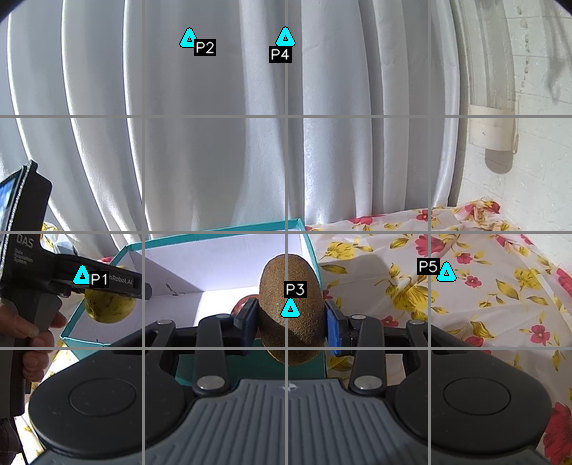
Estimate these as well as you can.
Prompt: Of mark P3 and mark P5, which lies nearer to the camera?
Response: mark P3

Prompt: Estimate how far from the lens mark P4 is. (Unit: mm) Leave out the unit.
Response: 394

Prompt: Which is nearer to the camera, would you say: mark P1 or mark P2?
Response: mark P1

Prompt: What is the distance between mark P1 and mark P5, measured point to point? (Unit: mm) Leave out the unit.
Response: 480

